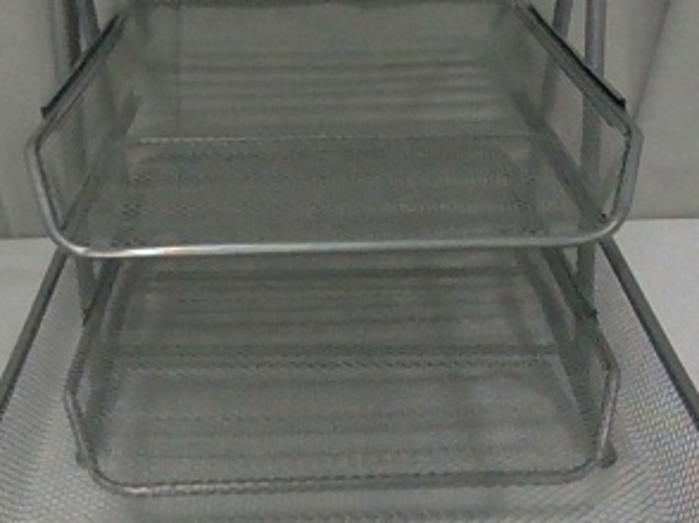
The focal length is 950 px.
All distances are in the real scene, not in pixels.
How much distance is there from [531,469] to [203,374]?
0.650 feet

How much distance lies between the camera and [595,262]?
45.0cm

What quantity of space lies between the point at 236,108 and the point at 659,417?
1.405 ft

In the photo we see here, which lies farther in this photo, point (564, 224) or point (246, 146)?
point (246, 146)

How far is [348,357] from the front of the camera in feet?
1.91

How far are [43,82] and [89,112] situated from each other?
0.534 ft

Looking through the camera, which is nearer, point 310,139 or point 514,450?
point 514,450

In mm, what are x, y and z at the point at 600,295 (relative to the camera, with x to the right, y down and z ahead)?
(113, 16, 439)

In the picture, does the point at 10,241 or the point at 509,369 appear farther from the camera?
the point at 10,241

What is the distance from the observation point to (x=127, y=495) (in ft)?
1.34

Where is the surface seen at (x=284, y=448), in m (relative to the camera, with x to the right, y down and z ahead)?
(-0.036, 0.102, 0.511)

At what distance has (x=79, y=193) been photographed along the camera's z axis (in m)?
0.43

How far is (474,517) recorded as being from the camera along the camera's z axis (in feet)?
1.50

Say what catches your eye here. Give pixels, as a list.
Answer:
- rack [326, 248]

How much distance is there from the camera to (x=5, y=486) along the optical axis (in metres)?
0.31

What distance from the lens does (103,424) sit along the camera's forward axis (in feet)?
1.71

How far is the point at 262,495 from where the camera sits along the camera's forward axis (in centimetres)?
48.2

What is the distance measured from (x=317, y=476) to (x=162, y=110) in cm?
31.2
